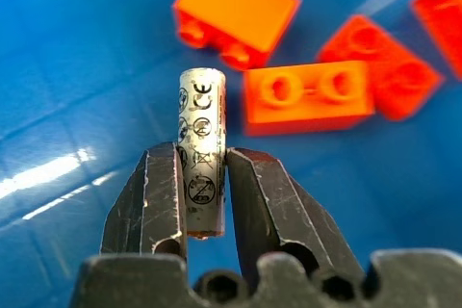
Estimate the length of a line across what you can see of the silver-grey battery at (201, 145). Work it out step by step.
Physical span ≈ 5.1 cm
Opposite edges: (201, 68), (201, 238)
Span in pixels = 238 - 68 = 170 px
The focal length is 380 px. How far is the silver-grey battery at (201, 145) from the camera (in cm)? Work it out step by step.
Depth = focal length · physical span / span in pixels = 380 · 5.1 / 170 = 11.4 cm
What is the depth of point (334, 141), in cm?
12.3
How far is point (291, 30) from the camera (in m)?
0.132
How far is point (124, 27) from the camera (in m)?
0.139
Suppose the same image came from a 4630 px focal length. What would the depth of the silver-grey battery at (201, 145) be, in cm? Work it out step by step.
Depth = focal length · physical span / span in pixels = 4630 · 5.1 / 170 = 138.9 cm
